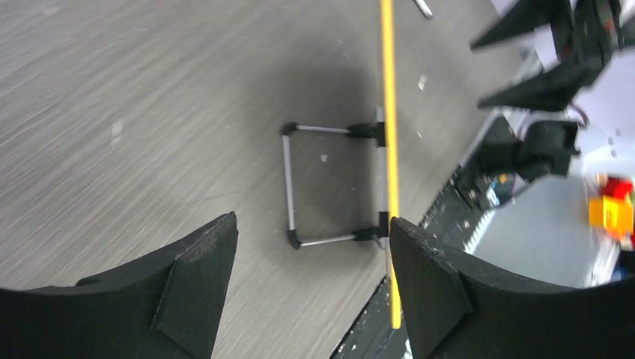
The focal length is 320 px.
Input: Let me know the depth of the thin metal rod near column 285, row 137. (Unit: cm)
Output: 41.3 centimetres
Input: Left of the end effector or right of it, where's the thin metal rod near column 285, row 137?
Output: left
